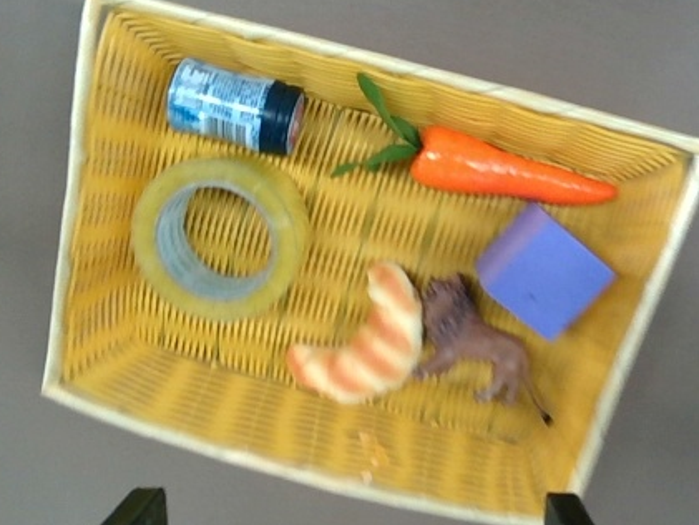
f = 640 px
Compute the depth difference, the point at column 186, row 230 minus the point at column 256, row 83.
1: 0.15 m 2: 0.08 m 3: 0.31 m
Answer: 2
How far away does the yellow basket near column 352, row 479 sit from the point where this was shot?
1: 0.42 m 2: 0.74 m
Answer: 1
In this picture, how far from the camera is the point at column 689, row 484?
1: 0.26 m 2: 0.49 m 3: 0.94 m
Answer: 2
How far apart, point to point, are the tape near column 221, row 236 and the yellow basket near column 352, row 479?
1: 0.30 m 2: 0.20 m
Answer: 2
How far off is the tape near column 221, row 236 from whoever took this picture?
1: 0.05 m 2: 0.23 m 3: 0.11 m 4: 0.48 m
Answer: 4
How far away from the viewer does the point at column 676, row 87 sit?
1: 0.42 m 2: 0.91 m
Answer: 1
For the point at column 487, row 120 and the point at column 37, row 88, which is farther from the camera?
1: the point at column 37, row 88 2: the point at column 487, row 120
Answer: 1
